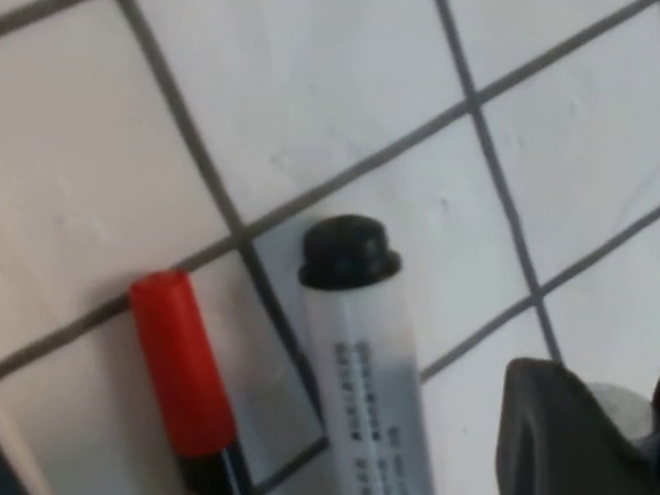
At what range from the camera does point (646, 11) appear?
0.500 ft

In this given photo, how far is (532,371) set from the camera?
11.2cm

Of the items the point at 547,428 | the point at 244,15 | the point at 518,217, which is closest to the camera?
the point at 547,428

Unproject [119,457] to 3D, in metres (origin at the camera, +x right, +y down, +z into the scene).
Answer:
(-0.031, 0.031, 0.119)

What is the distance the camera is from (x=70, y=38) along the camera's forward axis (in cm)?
10.6

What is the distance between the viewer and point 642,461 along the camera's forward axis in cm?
8.6

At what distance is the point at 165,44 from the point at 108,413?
5.4 centimetres

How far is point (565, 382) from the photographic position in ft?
0.342

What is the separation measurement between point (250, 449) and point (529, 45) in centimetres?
8.4

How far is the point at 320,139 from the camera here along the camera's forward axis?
0.125m

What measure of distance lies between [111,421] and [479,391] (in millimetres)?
69

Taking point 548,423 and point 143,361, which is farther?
point 143,361

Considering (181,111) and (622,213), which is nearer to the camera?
(181,111)

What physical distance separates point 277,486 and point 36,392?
44 mm

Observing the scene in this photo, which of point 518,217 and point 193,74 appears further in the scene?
point 518,217

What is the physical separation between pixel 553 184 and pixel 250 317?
0.205 feet

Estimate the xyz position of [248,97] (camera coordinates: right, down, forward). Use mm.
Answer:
(-12, -22, 118)

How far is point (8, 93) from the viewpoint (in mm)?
103

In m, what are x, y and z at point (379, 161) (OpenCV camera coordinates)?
(0.008, -0.014, 0.131)

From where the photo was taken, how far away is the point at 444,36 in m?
0.133

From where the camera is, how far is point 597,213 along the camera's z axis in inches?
6.14

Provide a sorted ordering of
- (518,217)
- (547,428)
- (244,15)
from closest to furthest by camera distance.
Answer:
(547,428)
(244,15)
(518,217)

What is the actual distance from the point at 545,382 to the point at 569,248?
55 millimetres
